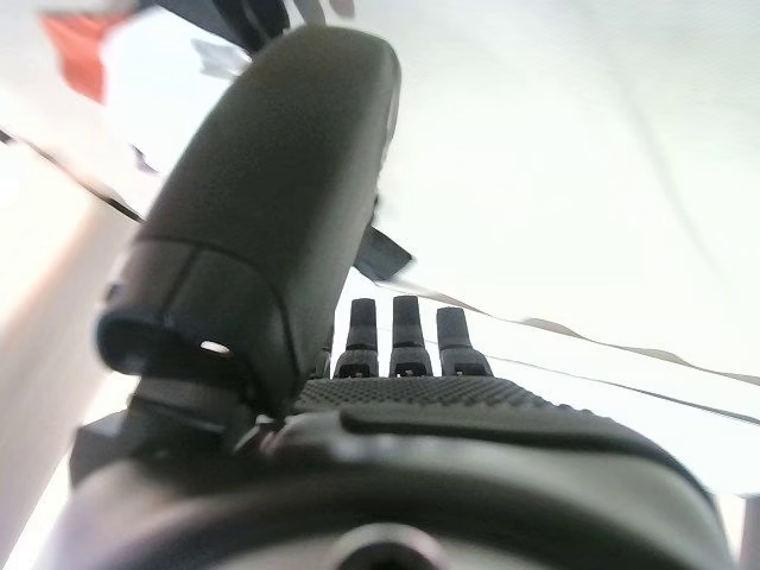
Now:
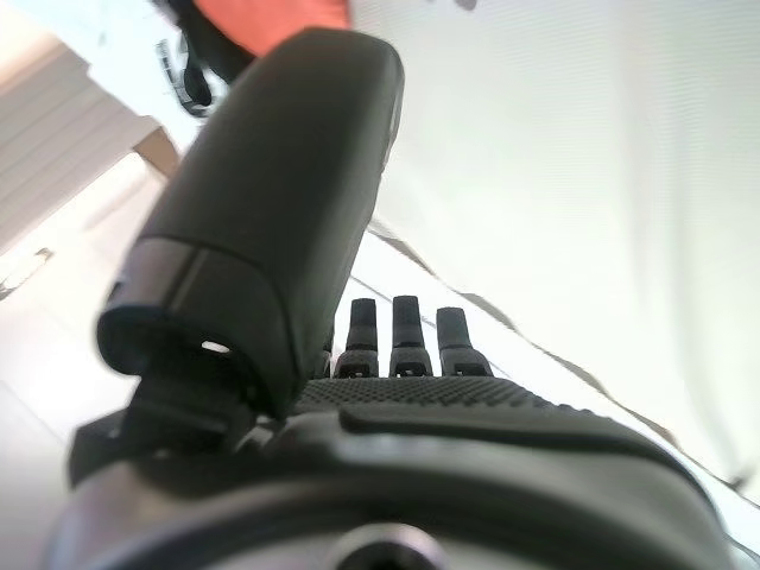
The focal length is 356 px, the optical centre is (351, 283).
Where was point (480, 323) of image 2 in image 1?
[558, 359]
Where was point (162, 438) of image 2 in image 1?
on the gripper
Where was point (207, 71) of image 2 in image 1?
hidden
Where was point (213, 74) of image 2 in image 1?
hidden
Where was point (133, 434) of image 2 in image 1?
on the gripper
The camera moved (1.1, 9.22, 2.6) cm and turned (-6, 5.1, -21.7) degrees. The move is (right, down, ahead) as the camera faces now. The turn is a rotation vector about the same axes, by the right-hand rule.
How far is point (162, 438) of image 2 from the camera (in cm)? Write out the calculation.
Match in image 1: it moves with the camera, so can't triangulate
Estimated depth ≈ 5.0 cm
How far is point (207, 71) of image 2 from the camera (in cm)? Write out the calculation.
Match in image 1: hidden, so can't triangulate
Estimated depth ≈ 41.3 cm
